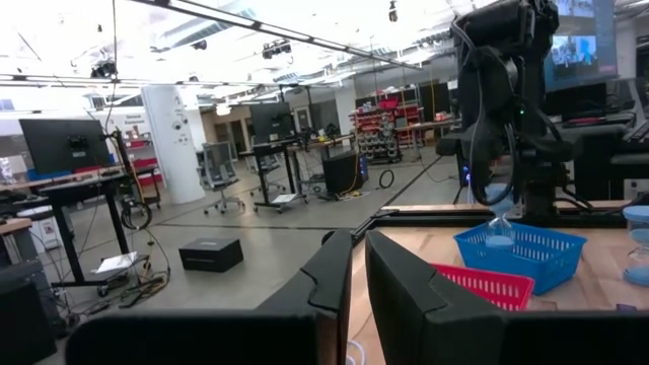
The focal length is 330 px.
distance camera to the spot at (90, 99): 180.2 in
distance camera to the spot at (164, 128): 189.4 in
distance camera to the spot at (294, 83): 192.9 in
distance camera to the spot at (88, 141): 106.0 in
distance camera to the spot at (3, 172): 102.2 in
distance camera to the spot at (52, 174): 95.5 in
